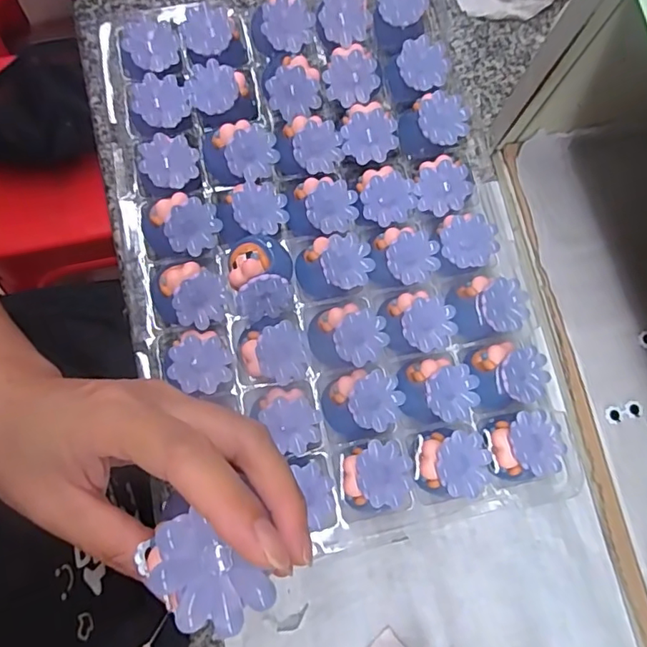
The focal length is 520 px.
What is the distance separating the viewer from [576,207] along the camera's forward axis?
390mm

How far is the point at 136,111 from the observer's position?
1.152 ft

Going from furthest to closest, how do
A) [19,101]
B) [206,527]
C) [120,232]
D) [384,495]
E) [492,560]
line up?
1. [19,101]
2. [120,232]
3. [492,560]
4. [384,495]
5. [206,527]

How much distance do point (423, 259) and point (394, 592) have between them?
21.3 centimetres

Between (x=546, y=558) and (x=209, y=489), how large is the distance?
0.948 feet

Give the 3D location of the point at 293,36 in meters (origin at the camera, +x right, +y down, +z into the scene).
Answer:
(-0.022, -0.208, 0.372)

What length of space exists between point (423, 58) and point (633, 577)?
379 millimetres

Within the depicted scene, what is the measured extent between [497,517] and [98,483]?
26.8 cm

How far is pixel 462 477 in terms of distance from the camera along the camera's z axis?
0.317m

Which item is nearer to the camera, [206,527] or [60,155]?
[206,527]

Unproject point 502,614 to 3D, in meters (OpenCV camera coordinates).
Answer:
(0.113, 0.183, 0.336)

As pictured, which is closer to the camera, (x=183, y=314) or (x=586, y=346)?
(x=183, y=314)

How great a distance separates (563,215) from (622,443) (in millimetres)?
165

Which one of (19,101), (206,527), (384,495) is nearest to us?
(206,527)

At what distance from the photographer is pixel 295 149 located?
0.350 m

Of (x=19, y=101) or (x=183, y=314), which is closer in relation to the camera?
(x=183, y=314)

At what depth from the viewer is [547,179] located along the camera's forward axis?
387 mm

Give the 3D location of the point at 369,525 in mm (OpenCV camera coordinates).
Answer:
(30, 131, 345)

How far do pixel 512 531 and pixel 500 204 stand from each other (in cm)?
23.5

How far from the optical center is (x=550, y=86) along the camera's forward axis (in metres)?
0.325

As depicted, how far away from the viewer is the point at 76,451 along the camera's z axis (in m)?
0.166

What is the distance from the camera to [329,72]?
0.364 m

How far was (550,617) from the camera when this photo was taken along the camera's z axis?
0.336 metres
